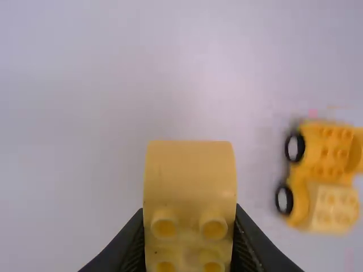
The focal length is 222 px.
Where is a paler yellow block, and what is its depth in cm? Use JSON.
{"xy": [334, 207], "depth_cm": 17.0}
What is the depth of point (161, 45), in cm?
18.5
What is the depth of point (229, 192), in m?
0.074
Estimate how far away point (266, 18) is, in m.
0.182
